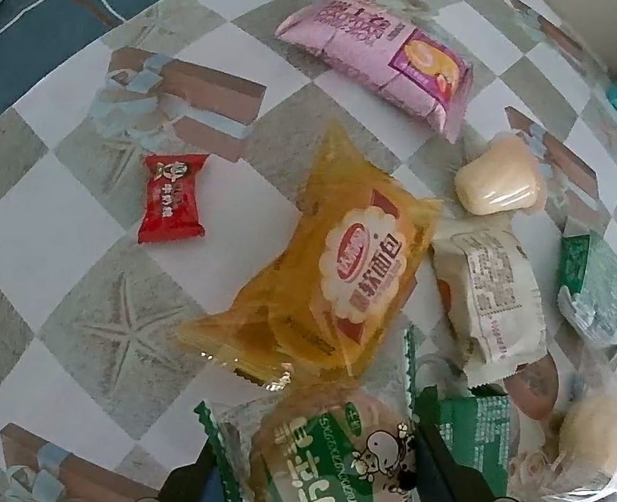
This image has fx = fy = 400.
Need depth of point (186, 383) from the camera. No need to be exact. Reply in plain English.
Point (186, 383) is at a depth of 149mm.
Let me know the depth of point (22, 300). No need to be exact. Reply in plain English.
The camera depth at point (22, 300) is 142mm.
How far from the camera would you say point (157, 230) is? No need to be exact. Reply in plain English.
The camera's distance to point (157, 230) comes out to 156mm.
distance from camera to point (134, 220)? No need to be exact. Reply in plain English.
In camera coordinates, point (134, 220) has a depth of 163mm.
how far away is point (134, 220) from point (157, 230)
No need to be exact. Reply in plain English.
Measured point to point, point (157, 230) and point (134, 220) are 16mm apart.
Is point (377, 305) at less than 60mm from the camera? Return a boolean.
false
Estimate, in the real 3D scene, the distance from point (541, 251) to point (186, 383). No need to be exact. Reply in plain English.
Point (541, 251) and point (186, 383) are 205mm apart.
